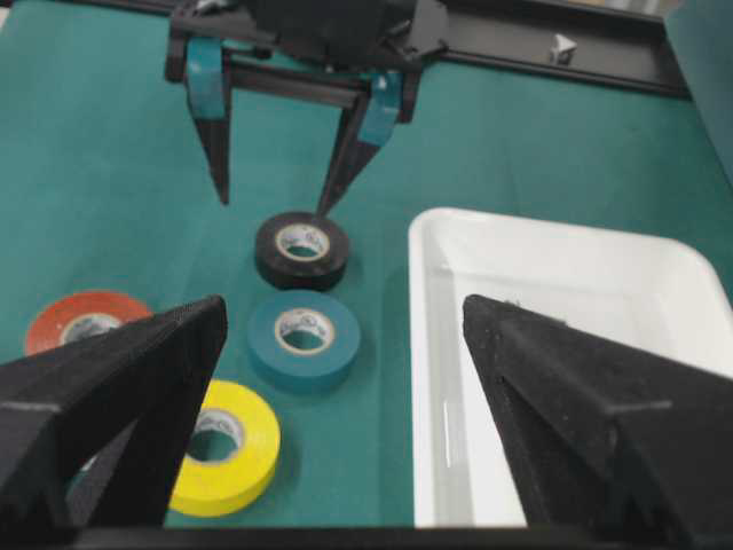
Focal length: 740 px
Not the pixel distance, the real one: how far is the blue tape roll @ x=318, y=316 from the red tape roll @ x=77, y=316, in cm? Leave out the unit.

14.4

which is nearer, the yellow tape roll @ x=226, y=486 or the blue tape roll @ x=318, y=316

yellow tape roll

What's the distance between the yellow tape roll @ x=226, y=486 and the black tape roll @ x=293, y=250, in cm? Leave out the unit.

18.9

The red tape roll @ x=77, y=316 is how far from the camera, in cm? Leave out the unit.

43.7

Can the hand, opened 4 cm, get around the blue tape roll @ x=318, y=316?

No

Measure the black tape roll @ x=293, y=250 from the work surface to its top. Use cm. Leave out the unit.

2.5

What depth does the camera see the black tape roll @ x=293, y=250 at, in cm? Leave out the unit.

51.5

